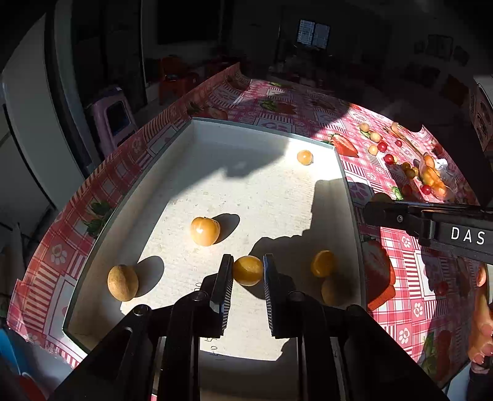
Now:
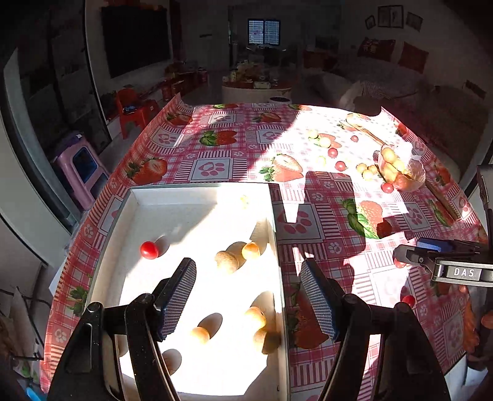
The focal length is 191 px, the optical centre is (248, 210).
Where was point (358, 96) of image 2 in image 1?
[398, 113]
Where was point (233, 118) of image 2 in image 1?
[290, 96]
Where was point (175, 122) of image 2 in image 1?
[234, 86]
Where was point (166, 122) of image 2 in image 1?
[226, 82]
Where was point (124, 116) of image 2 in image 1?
[164, 82]
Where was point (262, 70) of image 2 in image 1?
[309, 68]
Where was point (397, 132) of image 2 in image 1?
[433, 150]
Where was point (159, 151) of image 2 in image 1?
[218, 103]
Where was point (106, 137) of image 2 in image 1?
[142, 100]
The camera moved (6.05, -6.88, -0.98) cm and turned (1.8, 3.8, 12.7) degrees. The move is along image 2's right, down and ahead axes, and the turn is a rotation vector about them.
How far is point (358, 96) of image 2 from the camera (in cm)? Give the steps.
Same point in image 1: (398, 113)
Lens distortion: too large to triangulate
Depth ≈ 119.9 cm
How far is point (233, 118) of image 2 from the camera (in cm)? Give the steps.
Same point in image 1: (290, 96)
Lens distortion: too large to triangulate
Depth ≈ 49.3 cm
